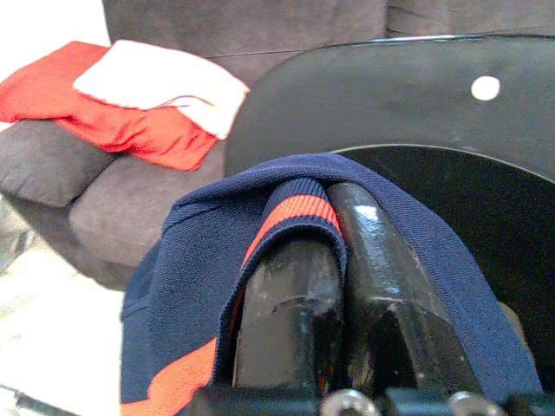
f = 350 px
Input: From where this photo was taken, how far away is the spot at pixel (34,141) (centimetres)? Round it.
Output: 82 centimetres
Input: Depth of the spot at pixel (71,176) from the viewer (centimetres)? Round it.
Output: 82 centimetres
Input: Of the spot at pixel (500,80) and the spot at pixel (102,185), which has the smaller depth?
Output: the spot at pixel (500,80)
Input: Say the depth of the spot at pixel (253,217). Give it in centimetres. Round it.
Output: 10 centimetres
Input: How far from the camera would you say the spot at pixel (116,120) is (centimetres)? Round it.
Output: 82 centimetres
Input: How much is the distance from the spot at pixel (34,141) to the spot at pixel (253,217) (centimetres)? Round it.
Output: 92 centimetres
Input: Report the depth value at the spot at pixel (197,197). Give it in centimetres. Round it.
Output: 11 centimetres
